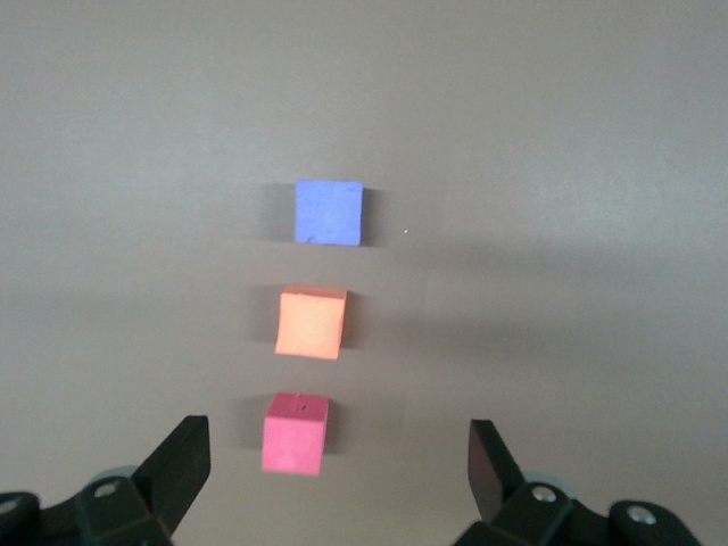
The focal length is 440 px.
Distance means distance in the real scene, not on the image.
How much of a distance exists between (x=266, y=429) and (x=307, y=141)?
29.8 centimetres

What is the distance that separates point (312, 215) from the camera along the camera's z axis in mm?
412

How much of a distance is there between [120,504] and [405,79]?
443 mm

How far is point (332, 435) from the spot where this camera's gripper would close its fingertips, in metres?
0.37

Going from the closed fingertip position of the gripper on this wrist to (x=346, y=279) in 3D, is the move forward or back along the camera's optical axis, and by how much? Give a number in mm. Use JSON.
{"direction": "forward", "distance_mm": 317}

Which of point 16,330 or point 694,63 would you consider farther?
point 16,330

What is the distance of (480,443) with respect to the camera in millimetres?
135

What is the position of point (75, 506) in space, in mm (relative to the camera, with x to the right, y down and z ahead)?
(-66, 52, 99)

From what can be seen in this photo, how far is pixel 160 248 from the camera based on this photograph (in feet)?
1.55

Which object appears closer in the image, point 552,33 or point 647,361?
point 552,33

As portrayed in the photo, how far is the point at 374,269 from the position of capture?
48.0 cm

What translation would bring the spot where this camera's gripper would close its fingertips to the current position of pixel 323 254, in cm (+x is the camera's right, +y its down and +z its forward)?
(-3.7, -8.8, 31.2)

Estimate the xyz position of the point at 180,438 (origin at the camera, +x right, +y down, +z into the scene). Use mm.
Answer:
(-56, 48, 131)

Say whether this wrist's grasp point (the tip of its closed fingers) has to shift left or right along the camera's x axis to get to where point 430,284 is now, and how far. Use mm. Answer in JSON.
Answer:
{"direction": "right", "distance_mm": 79}

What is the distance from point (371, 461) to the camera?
1.687 ft

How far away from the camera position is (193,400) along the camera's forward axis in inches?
19.68

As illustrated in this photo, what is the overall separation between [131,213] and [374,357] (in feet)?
1.00

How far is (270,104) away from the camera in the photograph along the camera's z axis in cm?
45.0

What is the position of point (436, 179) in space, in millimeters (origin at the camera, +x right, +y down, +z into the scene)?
(72, -104, 465)

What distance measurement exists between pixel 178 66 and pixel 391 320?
1.128 feet

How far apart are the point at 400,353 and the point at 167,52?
1.301 ft

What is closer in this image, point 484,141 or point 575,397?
point 484,141

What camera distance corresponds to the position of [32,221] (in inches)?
18.33

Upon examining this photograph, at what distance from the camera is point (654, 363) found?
500 millimetres

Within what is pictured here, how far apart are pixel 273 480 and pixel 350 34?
1.636 ft
